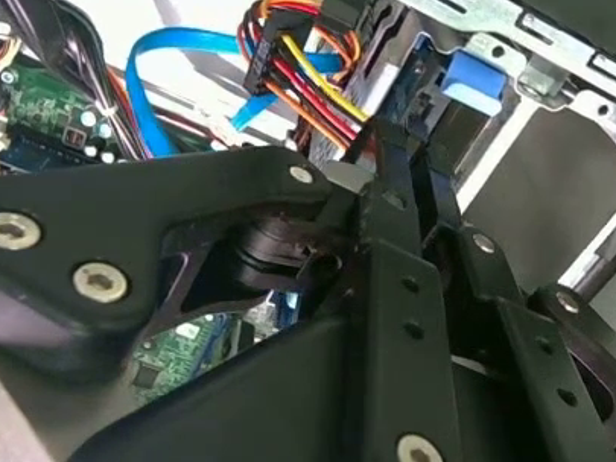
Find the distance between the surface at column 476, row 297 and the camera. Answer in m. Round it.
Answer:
Approx. 0.10m
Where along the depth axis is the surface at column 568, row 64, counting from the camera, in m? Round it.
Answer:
Approx. 0.14m
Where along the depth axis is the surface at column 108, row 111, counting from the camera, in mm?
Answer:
Approx. 259mm
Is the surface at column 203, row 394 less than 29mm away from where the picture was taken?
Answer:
No
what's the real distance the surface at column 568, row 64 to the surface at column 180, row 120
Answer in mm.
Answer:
Approx. 184mm
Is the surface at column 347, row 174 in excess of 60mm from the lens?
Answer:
Yes
